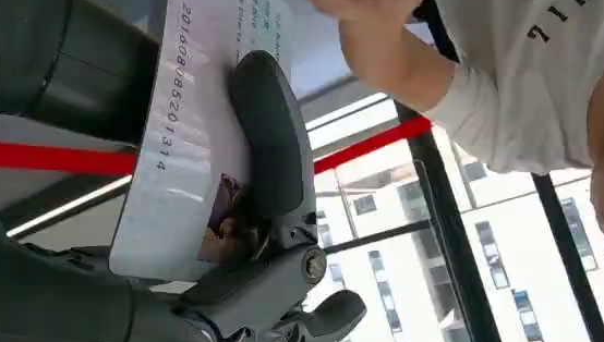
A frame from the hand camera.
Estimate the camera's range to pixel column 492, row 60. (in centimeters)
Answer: 77.8 cm
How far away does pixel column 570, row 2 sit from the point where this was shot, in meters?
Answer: 0.705 m
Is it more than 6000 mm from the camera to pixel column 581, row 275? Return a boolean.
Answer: false
